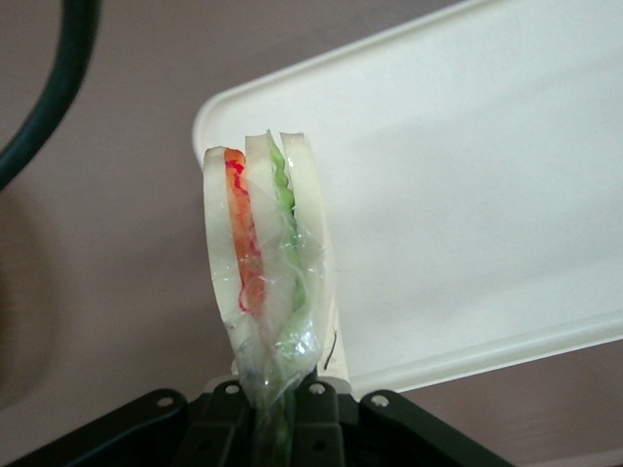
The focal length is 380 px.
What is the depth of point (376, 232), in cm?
28.6
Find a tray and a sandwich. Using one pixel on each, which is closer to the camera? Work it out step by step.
Tray: at (467, 195), depth ≈ 27.6 cm
Sandwich: at (261, 263), depth ≈ 13.9 cm
Compare the depths: 13.9 < 27.6
Closer to the camera: sandwich
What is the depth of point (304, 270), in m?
0.14
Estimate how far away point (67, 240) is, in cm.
30.7
